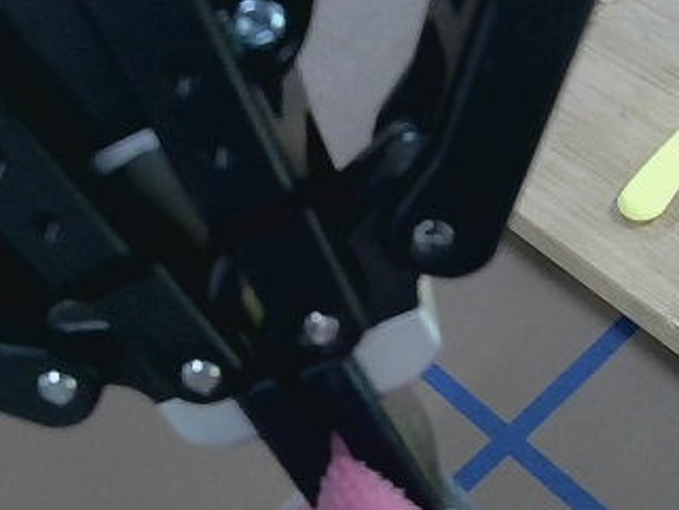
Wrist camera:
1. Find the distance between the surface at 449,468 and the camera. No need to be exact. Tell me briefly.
Approximately 17 inches.
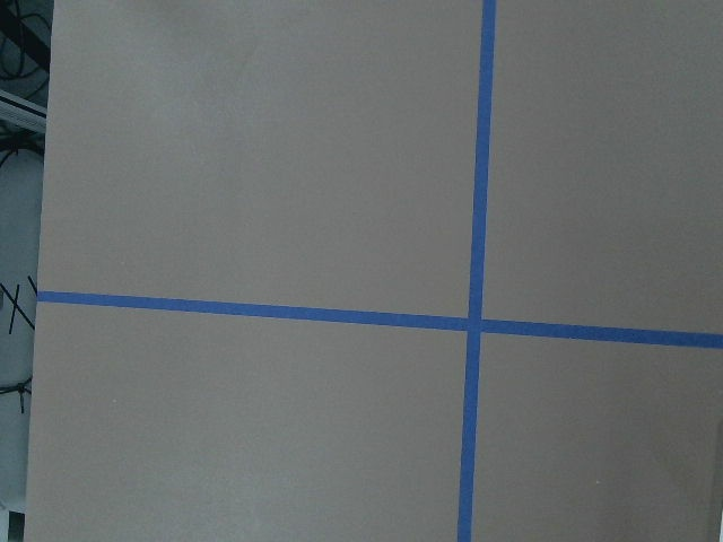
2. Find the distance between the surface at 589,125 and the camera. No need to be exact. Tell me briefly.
Approximately 15 inches.
